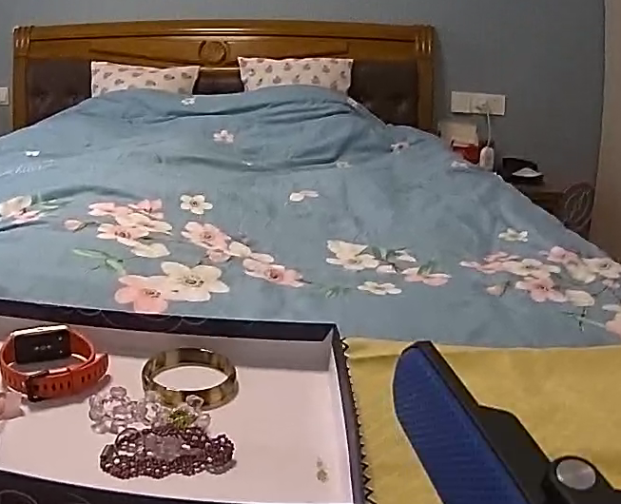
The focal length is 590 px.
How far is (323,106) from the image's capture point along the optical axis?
2.001 m

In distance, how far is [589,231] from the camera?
8.436ft

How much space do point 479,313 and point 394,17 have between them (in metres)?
1.892

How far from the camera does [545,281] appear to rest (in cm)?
83.6

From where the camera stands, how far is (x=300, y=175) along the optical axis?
145.7cm

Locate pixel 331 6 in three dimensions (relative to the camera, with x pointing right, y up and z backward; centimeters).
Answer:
(12.2, 99.6, -226.7)

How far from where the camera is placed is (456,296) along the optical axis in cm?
76.6

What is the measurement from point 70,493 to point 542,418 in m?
0.286

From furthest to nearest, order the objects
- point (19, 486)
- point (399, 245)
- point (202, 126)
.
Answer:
point (202, 126)
point (399, 245)
point (19, 486)

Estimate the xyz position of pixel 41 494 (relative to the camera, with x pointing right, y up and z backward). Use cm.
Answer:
(-11.4, -11.3, -22.8)

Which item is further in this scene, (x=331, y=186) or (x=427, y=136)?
(x=427, y=136)

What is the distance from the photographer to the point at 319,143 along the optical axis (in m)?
1.794

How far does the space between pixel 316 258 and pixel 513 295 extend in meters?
0.317

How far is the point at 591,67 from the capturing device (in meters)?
2.363

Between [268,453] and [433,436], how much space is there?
23.0 cm

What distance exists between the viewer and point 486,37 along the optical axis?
7.622 feet

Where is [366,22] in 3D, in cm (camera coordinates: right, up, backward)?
(26.6, 92.9, -229.2)

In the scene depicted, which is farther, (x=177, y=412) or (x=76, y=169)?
(x=76, y=169)

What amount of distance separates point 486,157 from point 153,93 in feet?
4.516

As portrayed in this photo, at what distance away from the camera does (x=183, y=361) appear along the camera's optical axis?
399mm

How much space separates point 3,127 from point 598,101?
108.69 inches

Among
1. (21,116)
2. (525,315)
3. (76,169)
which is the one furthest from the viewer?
(21,116)
